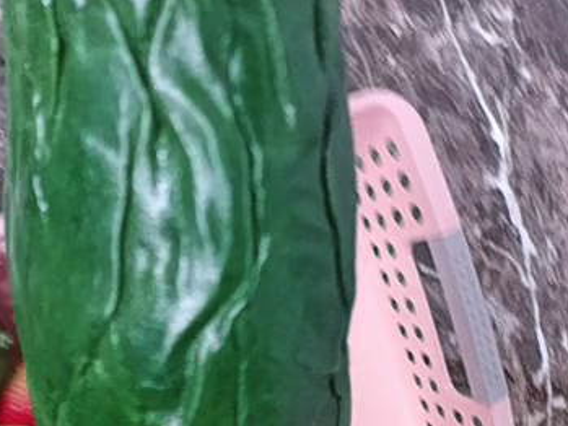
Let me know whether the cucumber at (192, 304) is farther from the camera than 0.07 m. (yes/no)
no
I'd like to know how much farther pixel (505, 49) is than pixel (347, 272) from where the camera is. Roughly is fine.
around 0.29 m
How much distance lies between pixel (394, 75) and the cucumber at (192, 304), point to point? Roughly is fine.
around 0.30 m
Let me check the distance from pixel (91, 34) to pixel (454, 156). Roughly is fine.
around 0.31 m
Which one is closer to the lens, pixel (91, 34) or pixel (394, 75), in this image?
pixel (91, 34)
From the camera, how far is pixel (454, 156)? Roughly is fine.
around 0.33 m
